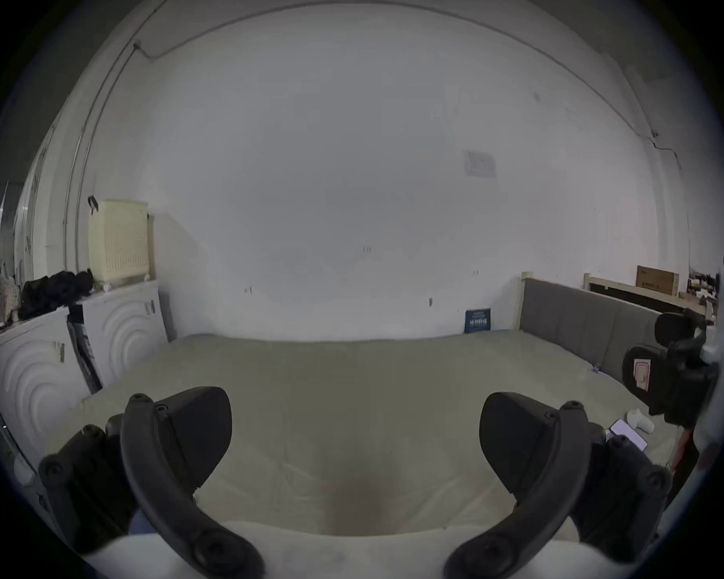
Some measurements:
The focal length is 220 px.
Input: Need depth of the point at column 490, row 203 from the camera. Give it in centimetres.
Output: 108.8 centimetres, roughly.
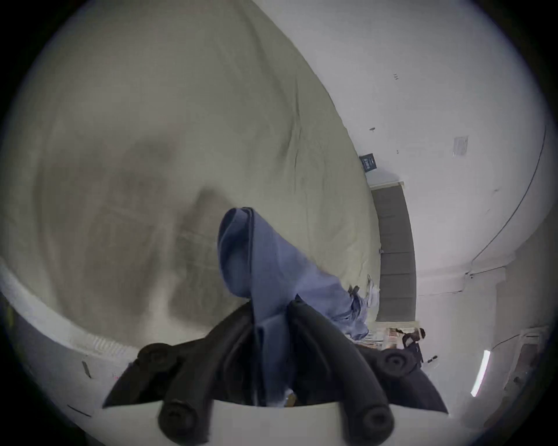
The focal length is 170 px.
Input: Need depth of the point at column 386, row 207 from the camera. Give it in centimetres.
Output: 118.4 centimetres, roughly.
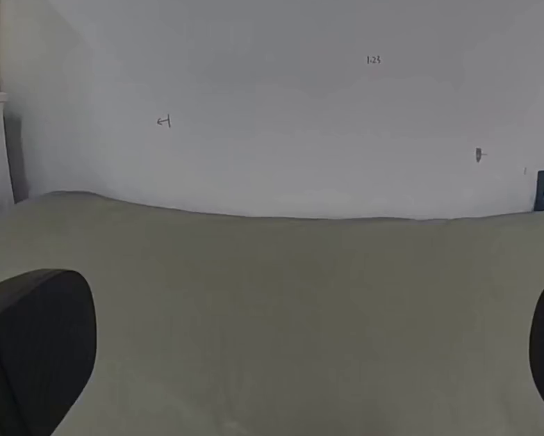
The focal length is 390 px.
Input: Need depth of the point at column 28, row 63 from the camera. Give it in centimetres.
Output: 120.2 centimetres, roughly.
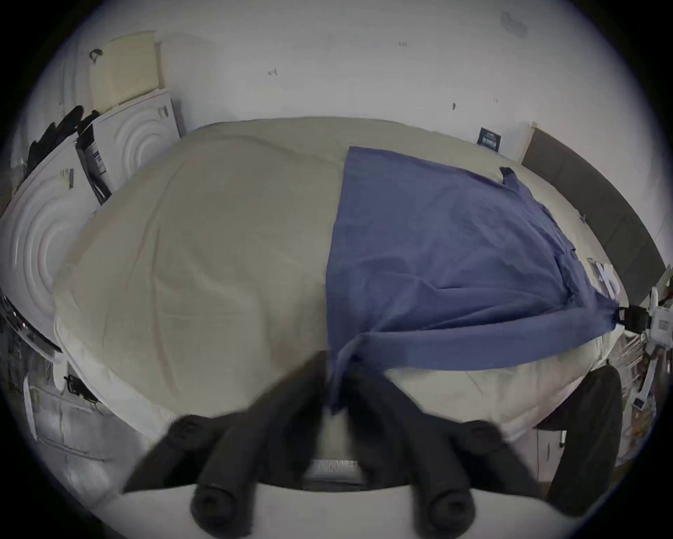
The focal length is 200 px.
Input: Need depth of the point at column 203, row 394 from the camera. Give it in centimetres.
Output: 12.1 centimetres, roughly.
